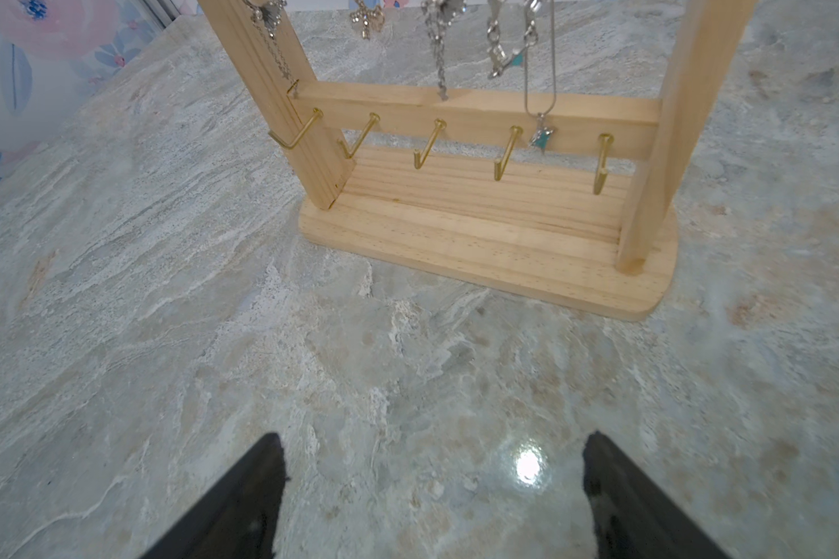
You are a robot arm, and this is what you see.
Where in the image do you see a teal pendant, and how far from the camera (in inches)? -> column 543, row 137, 7.2 inches
